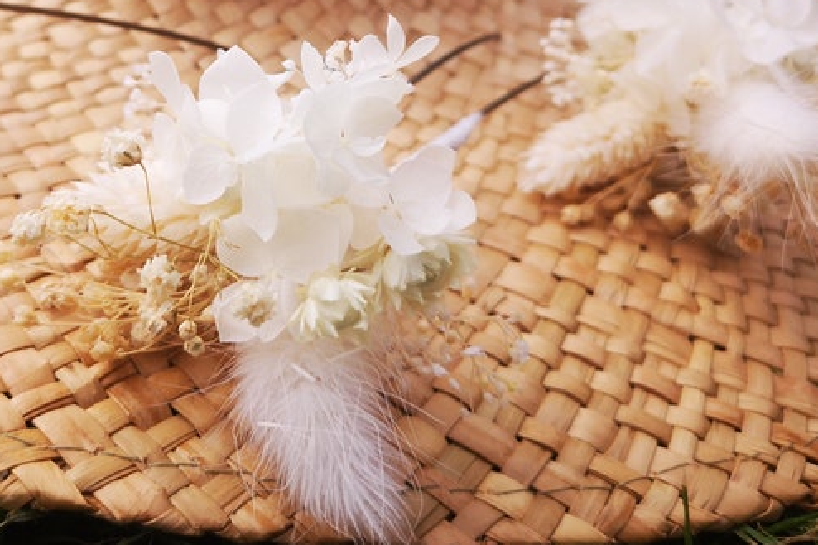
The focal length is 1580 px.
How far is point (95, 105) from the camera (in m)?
0.313
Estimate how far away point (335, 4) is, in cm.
35.4
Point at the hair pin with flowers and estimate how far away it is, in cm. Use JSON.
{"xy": [265, 257], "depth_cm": 24.6}
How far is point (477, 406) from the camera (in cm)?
26.9
